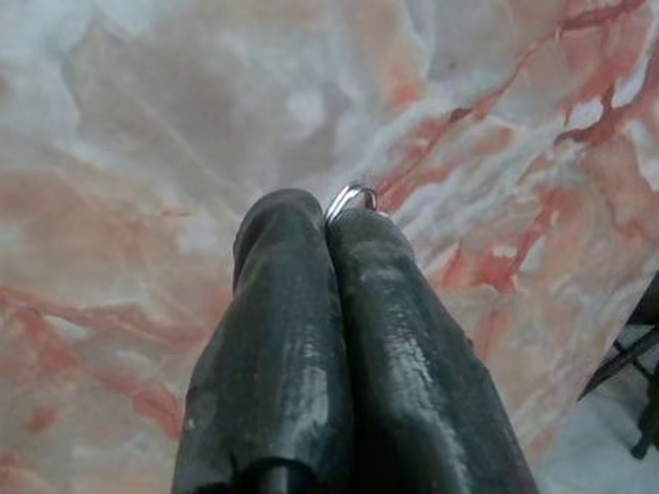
The spot at pixel <414, 48> has a depth from the camera of 31.0 cm.
The spot at pixel <577, 195> sits 44.2 cm from the camera.
The distance between the lens and the spot at pixel <428, 27> is 30.6 cm.
From the lens, the spot at pixel <370, 14> is about 28.8 cm away.
Along the camera's viewing axis, the spot at pixel <470, 17> is 31.2 cm out.
From the viewpoint, the spot at pixel <459, 148> is farther than the spot at pixel <23, 69> by approximately 12.9 cm.
In the real scene, the spot at pixel <370, 14> and the spot at pixel <428, 27> are separated by 3.7 cm, point to point.
